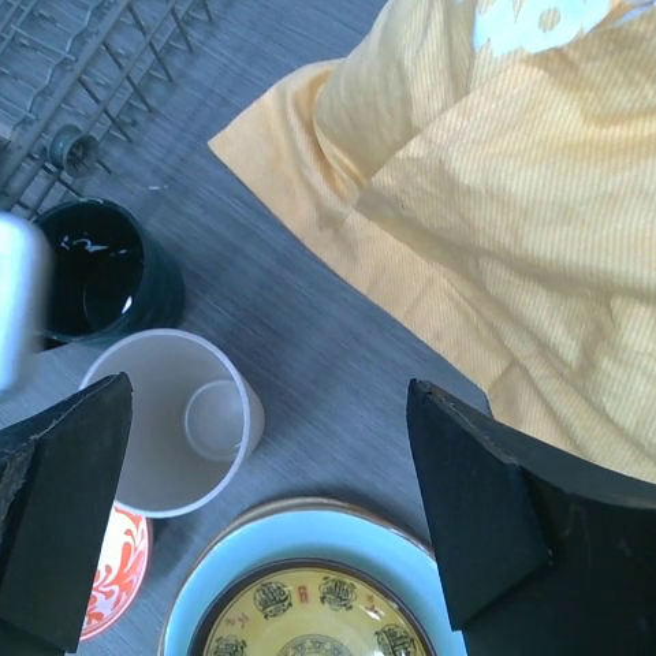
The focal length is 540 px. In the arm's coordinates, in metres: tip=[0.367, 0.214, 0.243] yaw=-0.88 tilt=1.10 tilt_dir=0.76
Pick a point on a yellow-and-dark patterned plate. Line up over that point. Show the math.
Yellow-and-dark patterned plate: pixel (308, 607)
Spot straight below the gripper: (314, 426)
Error right in the picture ≈ -0.004 m
Error up in the picture ≈ -0.108 m
Picture right, in the arm's axes = (cos(yaw), sin(yaw)) = (cos(-0.88), sin(-0.88)) = (0.637, -0.771)
Picture up, in the arm's axes = (-sin(yaw), cos(yaw)) = (0.771, 0.637)
Move = error right × picture right + error up × picture up = -0.004 × (0.637, -0.771) + (-0.108) × (0.771, 0.637) = (-0.086, -0.066) m
Goal = tip + move = (0.367, 0.214) + (-0.086, -0.066) = (0.281, 0.148) m
Length of the move = √((-0.086)² + (-0.066)²) = 0.108 m
Lined up to begin with (within 0.02 m)? 0.108 ≥ 0.02, so no
